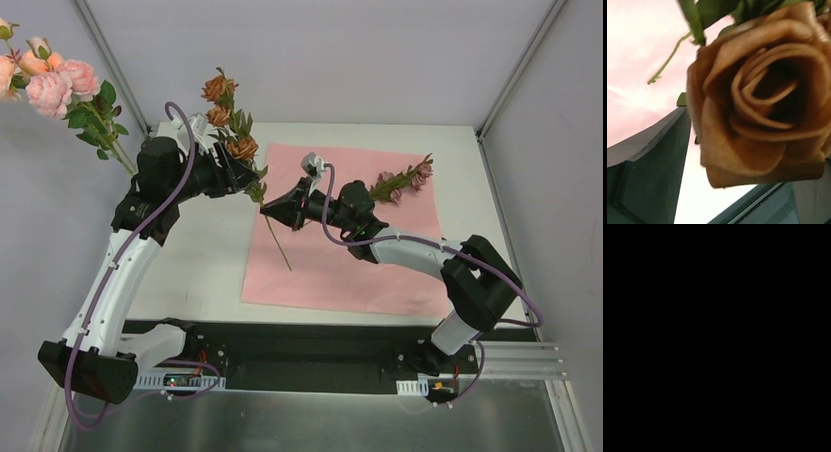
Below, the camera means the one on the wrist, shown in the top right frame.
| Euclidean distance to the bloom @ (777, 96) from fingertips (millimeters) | 78 |
